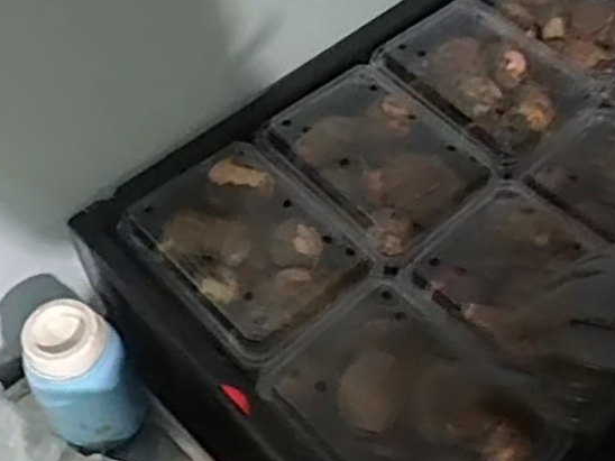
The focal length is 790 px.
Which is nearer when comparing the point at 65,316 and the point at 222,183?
the point at 65,316

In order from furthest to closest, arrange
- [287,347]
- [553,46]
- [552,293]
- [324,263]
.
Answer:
[553,46] > [324,263] > [287,347] > [552,293]

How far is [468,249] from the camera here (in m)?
0.585

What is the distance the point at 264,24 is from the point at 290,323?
244mm

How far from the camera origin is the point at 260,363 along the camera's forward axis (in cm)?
52.2

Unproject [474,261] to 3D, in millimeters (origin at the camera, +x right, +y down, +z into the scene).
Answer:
(124, 23, 586)

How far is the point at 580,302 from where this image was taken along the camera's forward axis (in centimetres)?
43.1

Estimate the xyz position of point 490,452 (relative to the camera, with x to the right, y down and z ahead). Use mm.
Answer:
(119, 144, 512)

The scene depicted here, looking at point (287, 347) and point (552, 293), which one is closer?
point (552, 293)

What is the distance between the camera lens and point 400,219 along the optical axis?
591mm

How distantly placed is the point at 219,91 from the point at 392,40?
16.2 cm

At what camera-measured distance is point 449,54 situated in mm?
691

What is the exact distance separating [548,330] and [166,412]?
338mm

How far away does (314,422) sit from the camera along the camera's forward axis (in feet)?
1.634

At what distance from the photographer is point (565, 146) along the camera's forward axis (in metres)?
0.630

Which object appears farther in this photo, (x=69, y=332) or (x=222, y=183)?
(x=222, y=183)

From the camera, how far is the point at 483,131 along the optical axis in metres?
0.640

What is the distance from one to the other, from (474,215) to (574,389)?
15.2cm

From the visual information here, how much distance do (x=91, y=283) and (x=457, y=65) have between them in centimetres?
36.2

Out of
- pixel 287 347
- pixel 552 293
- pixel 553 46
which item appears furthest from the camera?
pixel 553 46

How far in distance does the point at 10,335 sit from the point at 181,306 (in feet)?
0.589

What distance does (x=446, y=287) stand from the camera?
0.565 metres

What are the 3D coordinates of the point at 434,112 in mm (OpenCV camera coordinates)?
(105, -97, 649)
